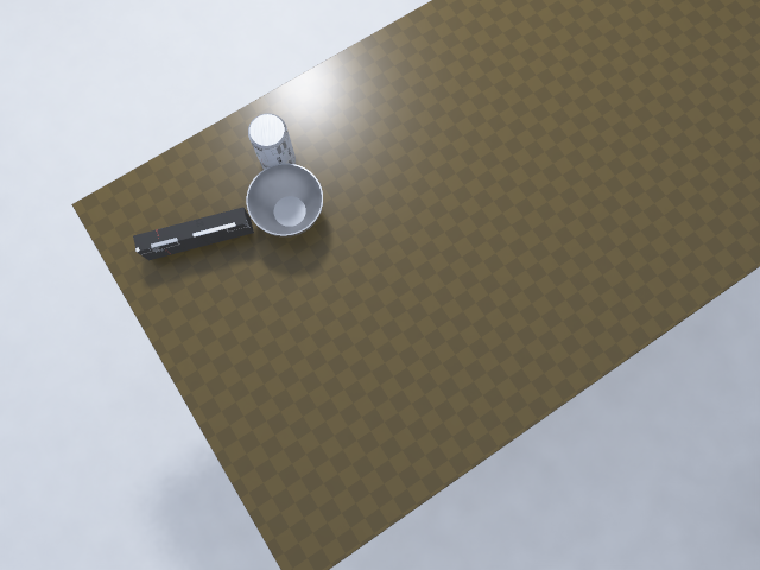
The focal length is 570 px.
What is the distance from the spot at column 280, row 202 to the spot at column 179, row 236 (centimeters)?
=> 19.1
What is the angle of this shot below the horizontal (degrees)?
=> 78
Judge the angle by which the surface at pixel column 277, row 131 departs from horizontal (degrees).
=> 1
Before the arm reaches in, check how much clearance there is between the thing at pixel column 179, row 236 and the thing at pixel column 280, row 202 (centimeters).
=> 0.7
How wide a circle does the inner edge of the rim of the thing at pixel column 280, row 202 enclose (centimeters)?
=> 12.9
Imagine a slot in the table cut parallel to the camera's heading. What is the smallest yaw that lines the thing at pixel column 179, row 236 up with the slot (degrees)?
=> 70
